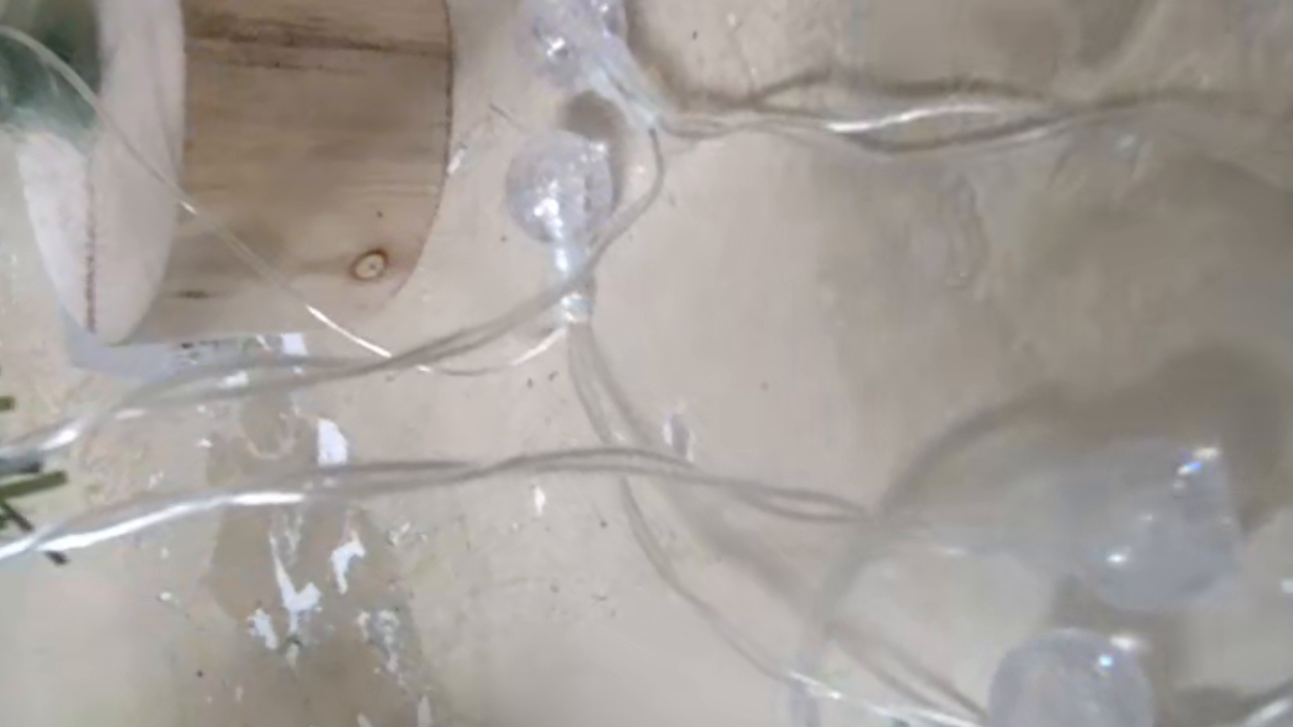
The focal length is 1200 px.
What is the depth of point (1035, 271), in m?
0.14
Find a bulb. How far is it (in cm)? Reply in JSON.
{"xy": [1065, 690], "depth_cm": 14.1}
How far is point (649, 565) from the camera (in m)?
0.19
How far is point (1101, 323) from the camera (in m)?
0.13
